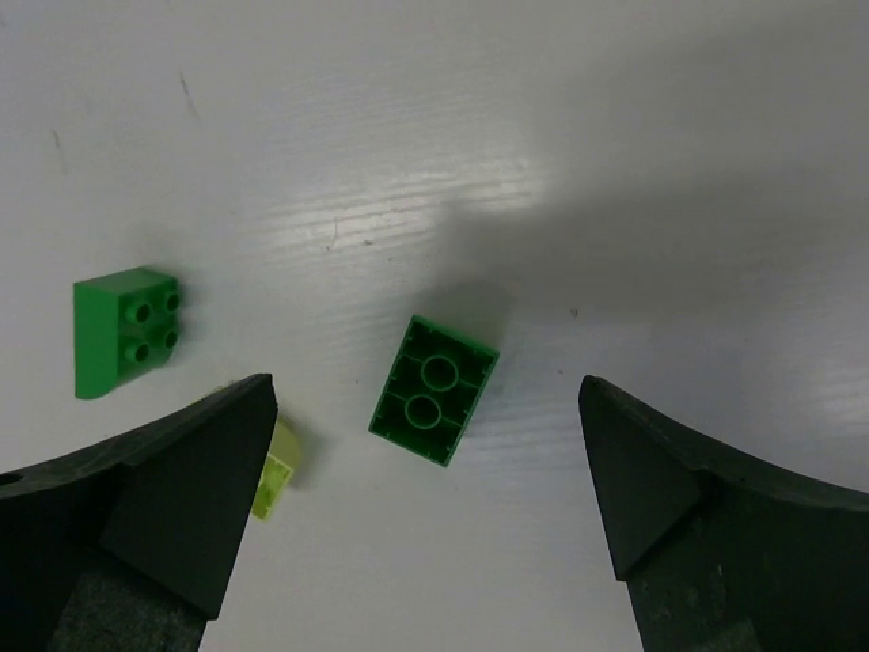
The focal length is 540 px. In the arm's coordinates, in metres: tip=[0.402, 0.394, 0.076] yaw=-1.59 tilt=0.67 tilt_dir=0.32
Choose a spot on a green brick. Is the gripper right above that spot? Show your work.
Green brick: pixel (441, 370)
Spot straight below the gripper: (453, 357)
Error right in the image ≈ -0.006 m
Error up in the image ≈ -0.007 m
Image right, in the arm's axes = (cos(yaw), sin(yaw)) = (cos(-1.59), sin(-1.59)) = (-0.019, -1.000)
Image up, in the arm's axes = (-sin(yaw), cos(yaw)) = (1.000, -0.019)
Move = error right × image right + error up × image up = -0.006 × (-0.019, -1.000) + (-0.007) × (1.000, -0.019) = (-0.007, 0.006) m
Target = tip + move = (0.402, 0.394) + (-0.007, 0.006) = (0.395, 0.400) m
Distance to move = √((-0.007)² + 0.006²) = 0.009 m
Lined up (within 0.02 m)? 0.009 < 0.02, so yes
